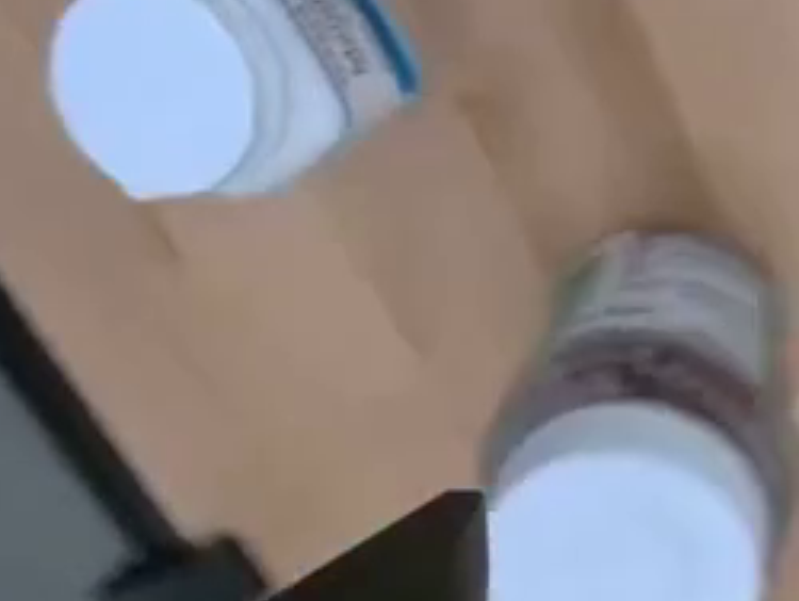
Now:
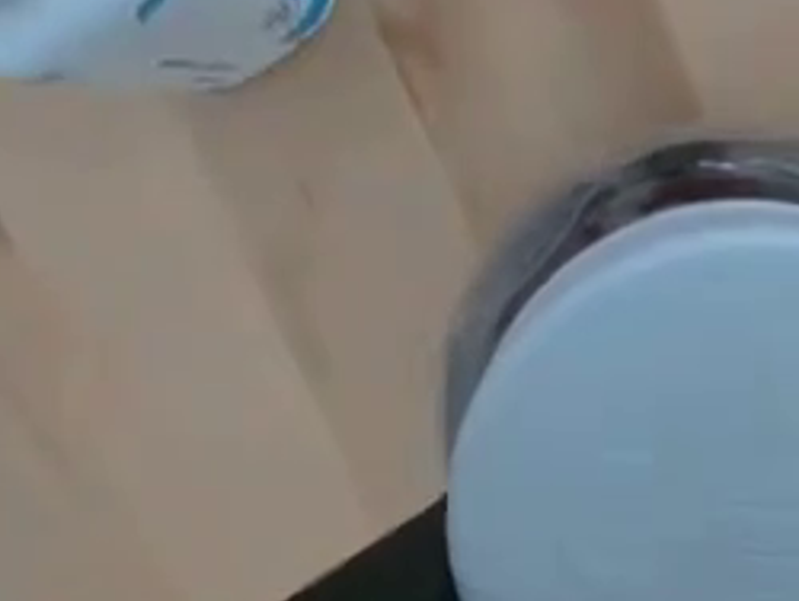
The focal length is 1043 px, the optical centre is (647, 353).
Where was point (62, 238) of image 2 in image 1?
[220, 250]
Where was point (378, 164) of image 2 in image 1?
[461, 200]
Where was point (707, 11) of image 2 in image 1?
[705, 95]
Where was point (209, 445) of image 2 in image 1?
[339, 398]
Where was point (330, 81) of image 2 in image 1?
[423, 140]
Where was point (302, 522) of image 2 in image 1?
[410, 450]
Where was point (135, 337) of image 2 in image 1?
[280, 321]
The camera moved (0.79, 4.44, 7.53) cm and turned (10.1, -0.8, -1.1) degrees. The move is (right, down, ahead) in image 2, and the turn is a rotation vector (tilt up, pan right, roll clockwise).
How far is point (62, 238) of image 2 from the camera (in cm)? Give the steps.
Match in image 1: (220, 250)
Lens distortion: small
Without the rotation = (220, 250) rotated by (-10.1, 0.8, 1.1) degrees = (238, 426)
Disparity in y = 426 - 238 = 188 px
Pixels from centre = 426 - 353 = 73 px
Depth = (focal length * move down - pixels from centre * move ahead) / disparity = (1043 * 4.44 - 73 * 7.53) / 188 = (4630.92 - 549.69) / 188 = 4081.23 / 188 = 21.7 cm
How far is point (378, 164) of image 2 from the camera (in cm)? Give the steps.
Match in image 1: (461, 200)
Lens distortion: small
Without the rotation = (461, 200) rotated by (-10.1, 0.8, 1.1) degrees = (479, 382)
Disparity in y = 382 - 164 = 218 px
Pixels from centre = 382 - 353 = 29 px
Depth = (focal length * move down - pixels from centre * move ahead) / disparity = (1043 * 4.44 - 29 * 7.53) / 218 = (4630.92 - 218.37) / 218 = 4412.55 / 218 = 20.2 cm
